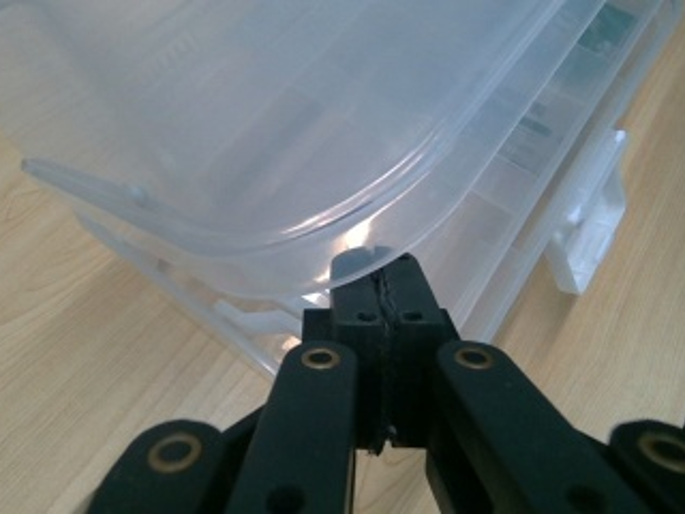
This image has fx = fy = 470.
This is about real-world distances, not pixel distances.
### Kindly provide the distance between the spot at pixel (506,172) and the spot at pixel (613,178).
3.4 inches

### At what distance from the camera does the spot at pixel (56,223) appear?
11.7 inches

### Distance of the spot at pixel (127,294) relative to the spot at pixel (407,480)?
7.7 inches

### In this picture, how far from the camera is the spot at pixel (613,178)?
9.8 inches

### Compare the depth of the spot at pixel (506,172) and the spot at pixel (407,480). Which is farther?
The spot at pixel (506,172)

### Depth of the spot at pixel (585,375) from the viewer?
10.8 inches

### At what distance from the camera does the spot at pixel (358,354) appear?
3.2 inches

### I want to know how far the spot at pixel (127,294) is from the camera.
11.1 inches

